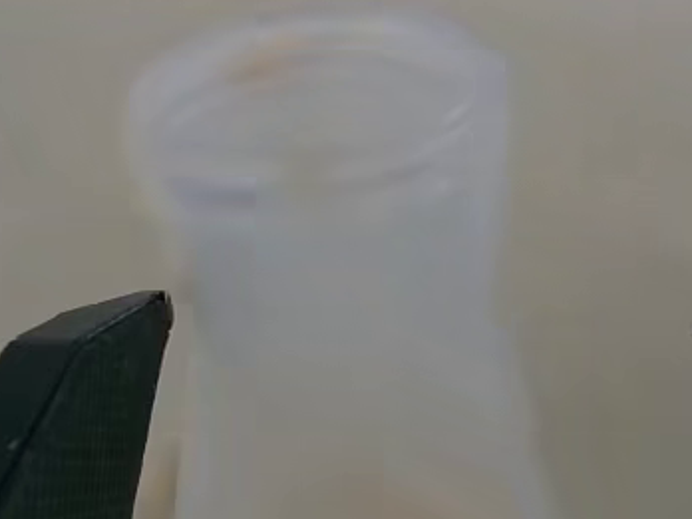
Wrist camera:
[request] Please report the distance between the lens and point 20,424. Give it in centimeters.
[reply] 6.3 centimeters.
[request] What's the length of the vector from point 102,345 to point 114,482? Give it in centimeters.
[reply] 1.4 centimeters.
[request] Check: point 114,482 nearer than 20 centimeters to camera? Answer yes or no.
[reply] Yes.
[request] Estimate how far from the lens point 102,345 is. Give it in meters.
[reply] 0.078 meters.
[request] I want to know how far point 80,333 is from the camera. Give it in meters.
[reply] 0.077 meters.
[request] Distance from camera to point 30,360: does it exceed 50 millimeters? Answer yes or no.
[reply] Yes.
